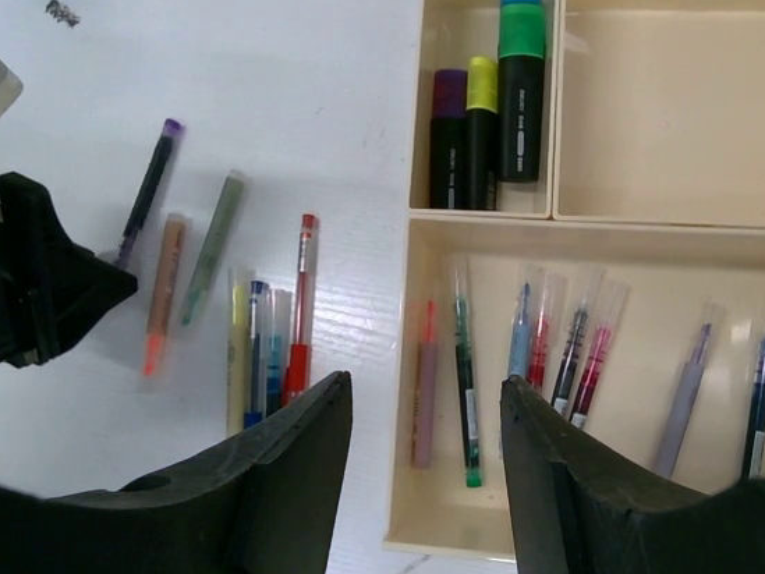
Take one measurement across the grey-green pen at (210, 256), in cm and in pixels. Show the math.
Actual span ~ 10.6 cm
Edge pixels: (187, 325), (239, 173)
Span in the image = sqrt((239 - 187)**2 + (325 - 173)**2) = 161 px
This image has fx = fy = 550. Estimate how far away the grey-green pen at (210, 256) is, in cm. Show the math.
Depth = focal length * actual span / span in the image = 550 * 10.6 / 161 = 36.2 cm
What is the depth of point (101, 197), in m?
0.370
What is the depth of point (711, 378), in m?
0.324
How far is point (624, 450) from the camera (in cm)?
32.5
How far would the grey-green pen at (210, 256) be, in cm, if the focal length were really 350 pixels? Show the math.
Depth = focal length * actual span / span in the image = 350 * 10.6 / 161 = 23.0 cm
